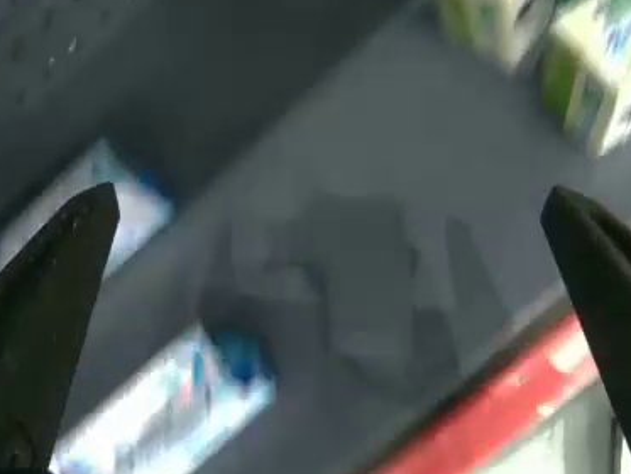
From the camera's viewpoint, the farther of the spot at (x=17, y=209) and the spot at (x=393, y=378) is the spot at (x=17, y=209).
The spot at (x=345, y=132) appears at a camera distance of 0.273 m.
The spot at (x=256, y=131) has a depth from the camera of 0.289 m.
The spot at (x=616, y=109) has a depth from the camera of 0.202 m.
